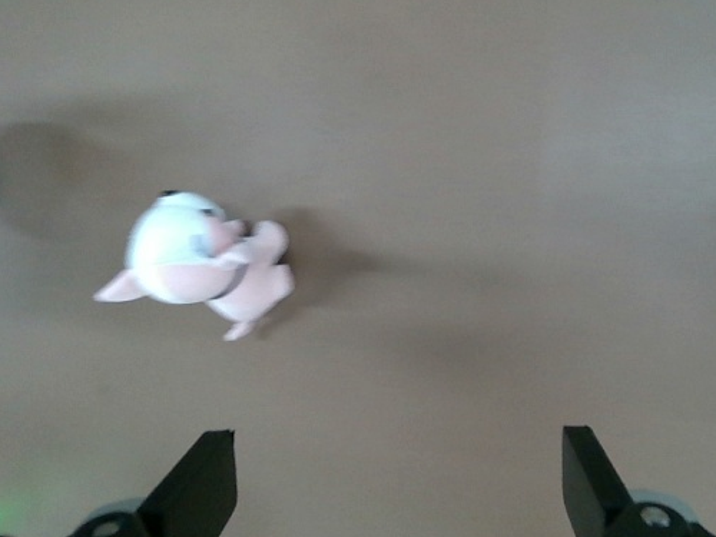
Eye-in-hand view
Determine how far the end effector tips are from the toy seen at (189, 257).
A) 42.6 centimetres
B) 71.0 centimetres
-> A) 42.6 centimetres
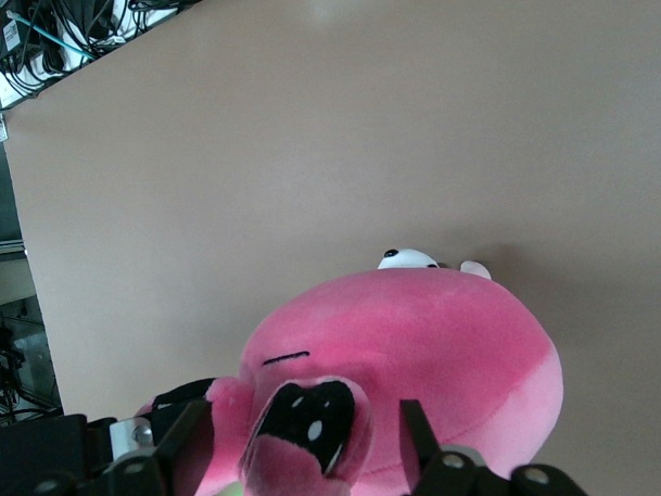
Determine how far the end effector tips are from the toy seen at (369, 341).
A) 7.6 centimetres
B) 4.1 centimetres
C) 14.0 centimetres
D) 2.2 centimetres
-> B) 4.1 centimetres
